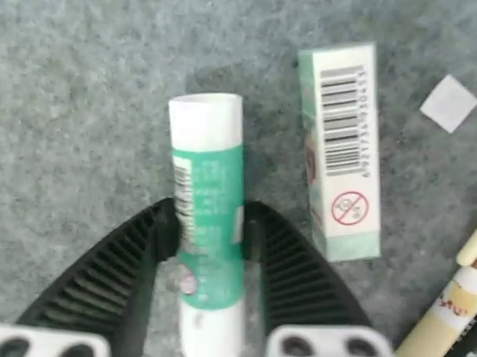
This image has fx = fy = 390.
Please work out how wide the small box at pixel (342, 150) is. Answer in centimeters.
1.9 cm
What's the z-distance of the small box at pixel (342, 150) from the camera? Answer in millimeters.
102 mm
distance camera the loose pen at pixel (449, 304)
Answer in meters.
0.124 m
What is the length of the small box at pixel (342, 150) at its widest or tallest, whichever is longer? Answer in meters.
0.059 m
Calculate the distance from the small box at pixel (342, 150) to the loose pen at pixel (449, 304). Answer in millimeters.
68 mm
